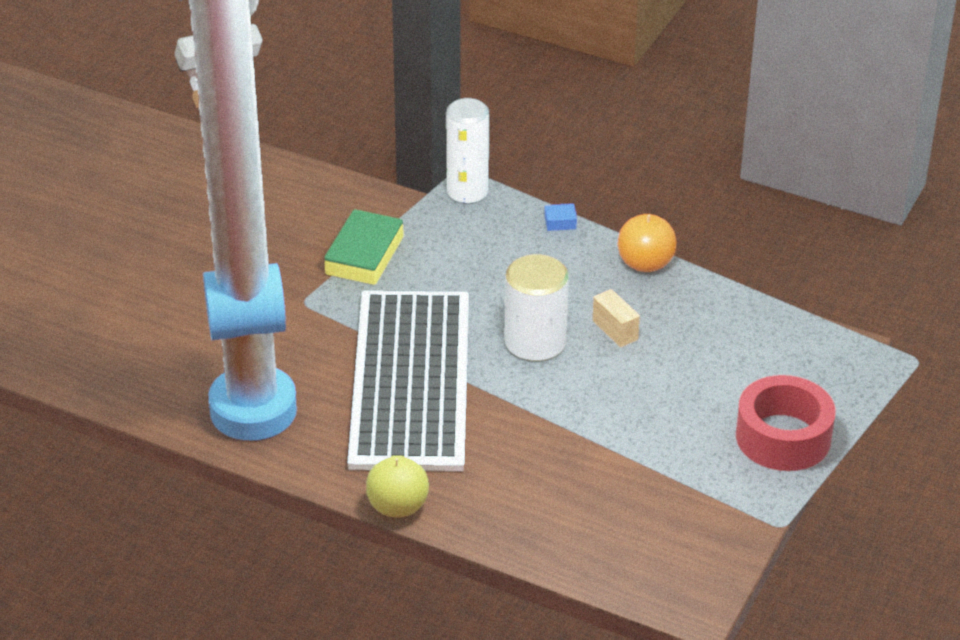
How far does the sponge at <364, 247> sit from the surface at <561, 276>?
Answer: about 1.0 ft
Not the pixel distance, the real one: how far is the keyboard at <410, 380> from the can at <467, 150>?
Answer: about 1.2 ft
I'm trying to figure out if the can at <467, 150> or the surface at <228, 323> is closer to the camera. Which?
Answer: the surface at <228, 323>
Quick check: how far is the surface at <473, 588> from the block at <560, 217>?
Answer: about 2.6 ft
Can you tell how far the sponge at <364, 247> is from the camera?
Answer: about 9.2 ft
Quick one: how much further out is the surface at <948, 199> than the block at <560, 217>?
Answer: about 4.3 ft
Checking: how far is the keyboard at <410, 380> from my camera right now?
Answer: about 8.7 ft
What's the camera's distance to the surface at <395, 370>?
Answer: about 8.7 ft
